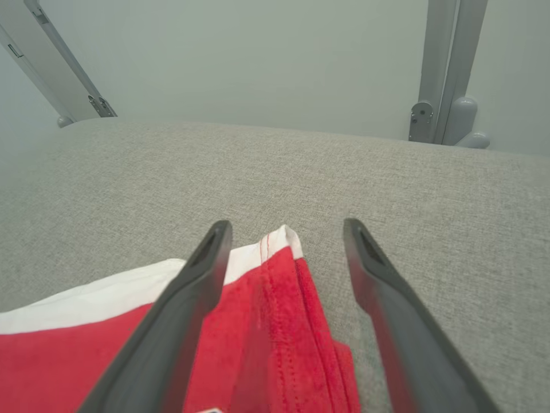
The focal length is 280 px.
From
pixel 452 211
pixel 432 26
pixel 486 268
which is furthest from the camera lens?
pixel 432 26

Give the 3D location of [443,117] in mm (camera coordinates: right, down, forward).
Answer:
(302, -160, 500)

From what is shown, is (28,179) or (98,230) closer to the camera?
(98,230)

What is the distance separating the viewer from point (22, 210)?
0.294 m

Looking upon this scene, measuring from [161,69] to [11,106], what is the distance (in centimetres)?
44.4

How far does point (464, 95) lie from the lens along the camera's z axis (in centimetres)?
45.9

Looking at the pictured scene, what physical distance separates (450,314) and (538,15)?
44.7 cm

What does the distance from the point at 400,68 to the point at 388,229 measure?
1.326ft

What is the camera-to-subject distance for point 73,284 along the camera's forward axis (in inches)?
7.93

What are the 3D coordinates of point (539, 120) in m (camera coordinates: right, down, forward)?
(0.418, -0.137, 0.430)

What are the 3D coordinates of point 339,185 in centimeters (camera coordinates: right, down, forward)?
(4.9, -1.6, 21.5)

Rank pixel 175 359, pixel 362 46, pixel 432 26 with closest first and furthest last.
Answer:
pixel 175 359 < pixel 432 26 < pixel 362 46

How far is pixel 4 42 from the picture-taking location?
0.706 metres

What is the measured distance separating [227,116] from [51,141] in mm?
397

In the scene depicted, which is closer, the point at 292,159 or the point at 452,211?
the point at 452,211

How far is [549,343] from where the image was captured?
0.384ft

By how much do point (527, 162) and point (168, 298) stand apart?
262 millimetres

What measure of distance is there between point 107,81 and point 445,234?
101.8 centimetres

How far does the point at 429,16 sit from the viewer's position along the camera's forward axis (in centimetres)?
39.8

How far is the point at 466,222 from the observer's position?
0.554 ft

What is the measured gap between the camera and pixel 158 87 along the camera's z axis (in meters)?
0.770

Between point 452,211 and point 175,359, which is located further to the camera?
point 452,211

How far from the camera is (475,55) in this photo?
41.1cm
